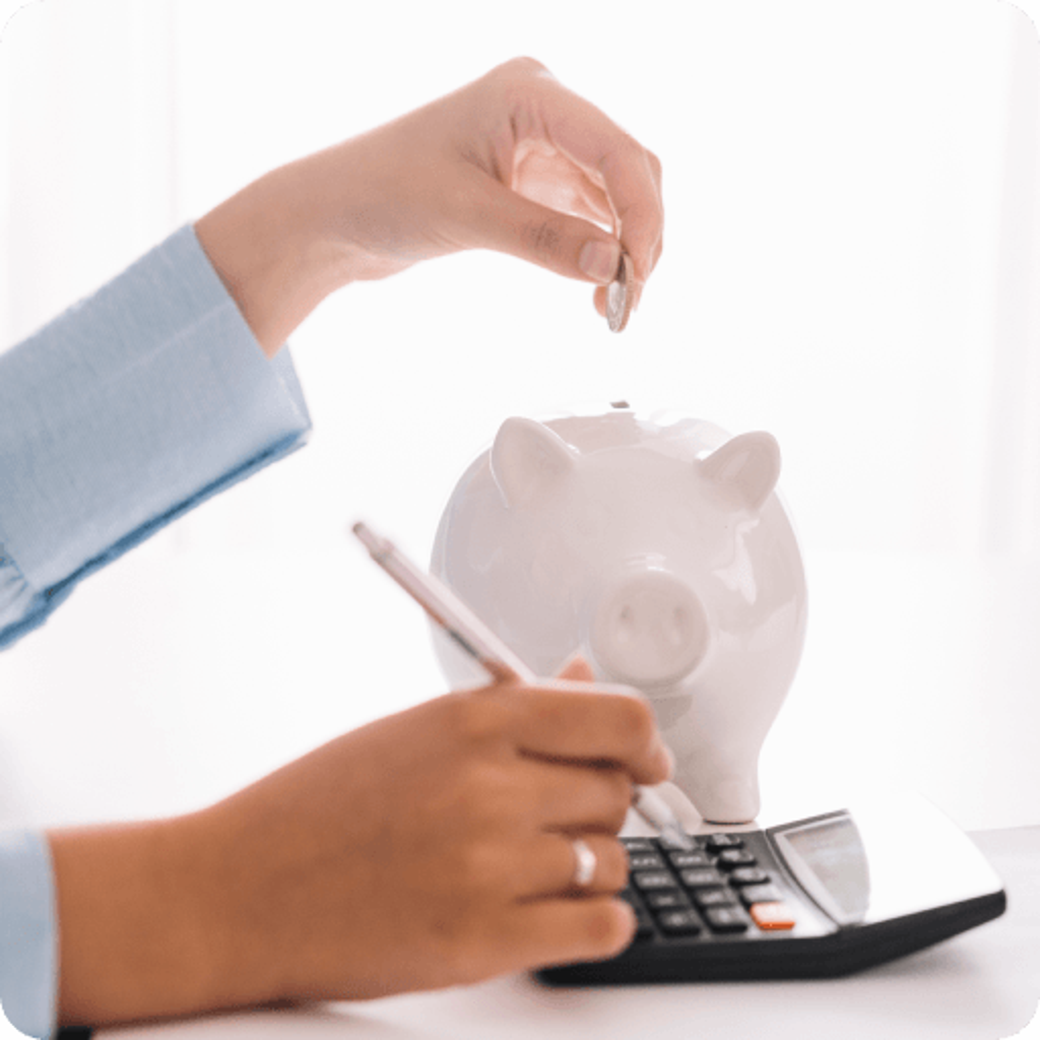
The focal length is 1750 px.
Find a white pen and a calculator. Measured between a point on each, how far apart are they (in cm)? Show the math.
White pen: at (490, 651), depth ≈ 43.0 cm
Calculator: at (799, 896), depth ≈ 47.8 cm
Gap in the image plane ≈ 10.9 cm
Depth gap = 47.8 - 43.0 = 4.8 cm
Straight-line distance = sqrt(gap in the image plane^2 + depth gap^2) = sqrt(10.9^2 + 4.8^2) = 11.9 cm
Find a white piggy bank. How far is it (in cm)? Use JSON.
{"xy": [640, 575], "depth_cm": 53.3}
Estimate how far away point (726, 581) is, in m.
0.55
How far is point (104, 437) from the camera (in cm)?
67.2
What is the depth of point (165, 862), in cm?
42.8
